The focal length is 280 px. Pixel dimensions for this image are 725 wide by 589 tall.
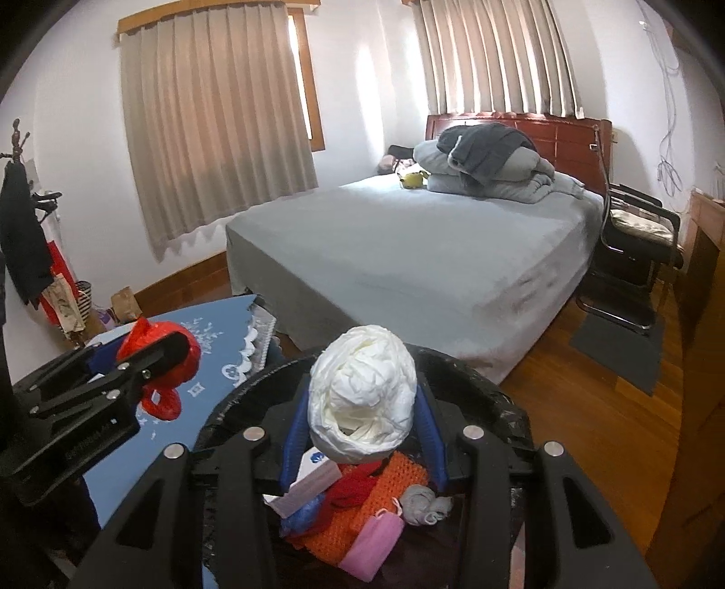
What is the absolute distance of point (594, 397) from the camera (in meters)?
0.707

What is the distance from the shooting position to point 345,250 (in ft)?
2.677

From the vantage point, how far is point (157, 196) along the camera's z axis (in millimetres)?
1559

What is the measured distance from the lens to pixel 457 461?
0.066 m

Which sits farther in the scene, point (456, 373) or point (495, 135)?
point (495, 135)

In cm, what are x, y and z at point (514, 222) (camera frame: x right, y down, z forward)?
(54.9, -31.4, 87.4)

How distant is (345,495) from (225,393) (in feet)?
0.701

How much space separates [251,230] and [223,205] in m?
0.963

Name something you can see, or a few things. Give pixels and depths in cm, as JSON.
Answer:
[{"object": "black bin", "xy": [476, 376], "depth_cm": 28.5}, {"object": "white wad", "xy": [363, 399], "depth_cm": 9.6}]

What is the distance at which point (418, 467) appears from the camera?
0.322 metres

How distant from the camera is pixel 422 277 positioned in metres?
0.597

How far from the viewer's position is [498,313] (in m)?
0.581

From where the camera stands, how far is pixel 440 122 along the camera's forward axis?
220.8 cm

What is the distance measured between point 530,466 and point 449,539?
0.264 m

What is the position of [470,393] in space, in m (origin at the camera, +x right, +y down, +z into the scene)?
(0.116, 0.092, 0.279)

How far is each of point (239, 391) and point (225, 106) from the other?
91.69 inches

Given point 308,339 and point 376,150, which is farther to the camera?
point 376,150

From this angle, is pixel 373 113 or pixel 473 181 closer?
pixel 473 181
